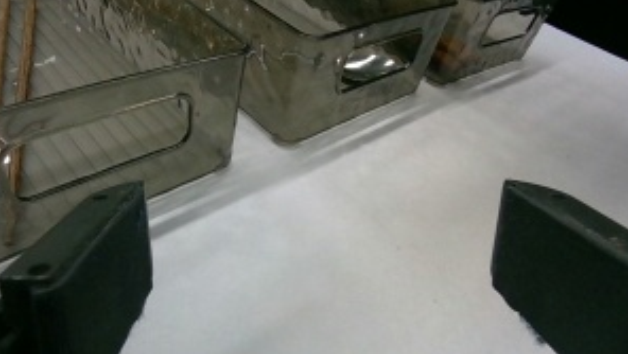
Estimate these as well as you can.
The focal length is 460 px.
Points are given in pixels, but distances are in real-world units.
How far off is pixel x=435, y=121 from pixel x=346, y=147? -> 8.8 centimetres
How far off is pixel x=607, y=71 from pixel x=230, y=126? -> 44.5 centimetres
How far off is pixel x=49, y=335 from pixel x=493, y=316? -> 21.6 centimetres
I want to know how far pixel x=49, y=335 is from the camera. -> 6.0 centimetres
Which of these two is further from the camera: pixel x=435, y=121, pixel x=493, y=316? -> pixel x=435, y=121
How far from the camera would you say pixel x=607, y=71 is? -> 50.1 centimetres
